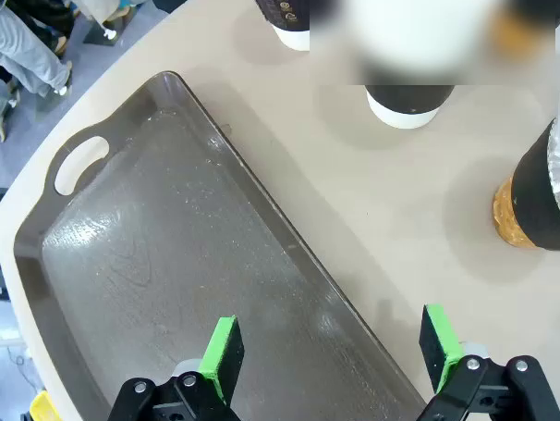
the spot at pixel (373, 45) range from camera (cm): 15
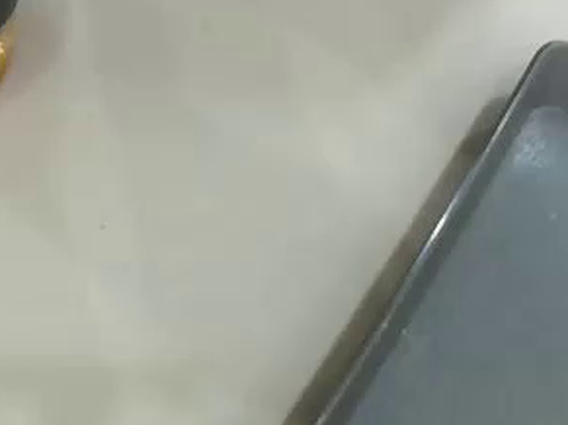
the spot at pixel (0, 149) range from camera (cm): 25
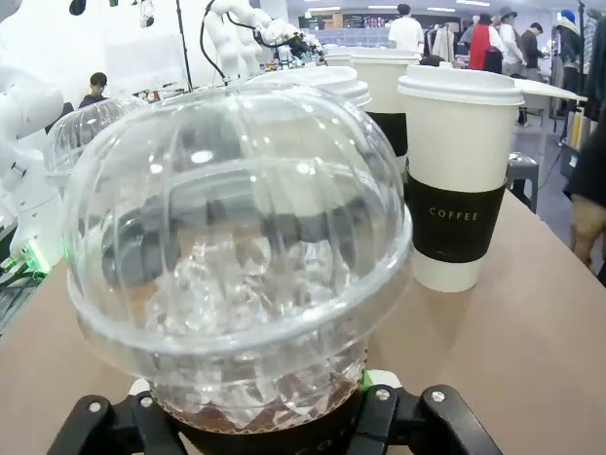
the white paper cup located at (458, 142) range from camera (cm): 20
